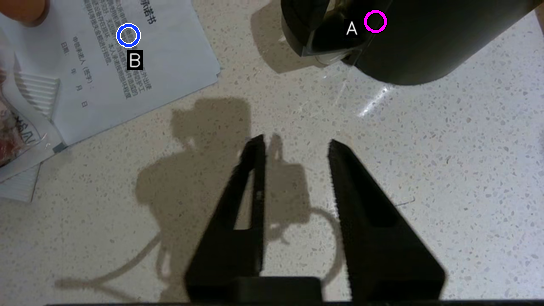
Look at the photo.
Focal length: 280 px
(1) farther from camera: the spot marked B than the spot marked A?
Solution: Yes.
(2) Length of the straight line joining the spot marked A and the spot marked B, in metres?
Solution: 0.234 metres.
